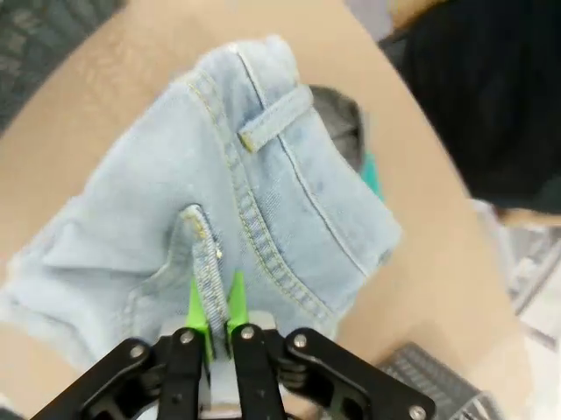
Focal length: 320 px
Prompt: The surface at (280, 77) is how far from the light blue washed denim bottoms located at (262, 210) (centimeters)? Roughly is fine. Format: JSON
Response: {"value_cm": 6}

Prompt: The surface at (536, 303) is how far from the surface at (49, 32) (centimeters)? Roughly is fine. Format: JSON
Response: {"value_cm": 214}

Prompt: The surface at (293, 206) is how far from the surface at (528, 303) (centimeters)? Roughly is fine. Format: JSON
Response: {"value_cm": 198}

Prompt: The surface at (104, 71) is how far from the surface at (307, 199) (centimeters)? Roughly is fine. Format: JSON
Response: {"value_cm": 21}

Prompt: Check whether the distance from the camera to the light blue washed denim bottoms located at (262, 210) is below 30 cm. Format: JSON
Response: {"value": true}

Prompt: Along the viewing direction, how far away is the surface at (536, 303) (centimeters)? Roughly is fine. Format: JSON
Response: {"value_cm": 136}

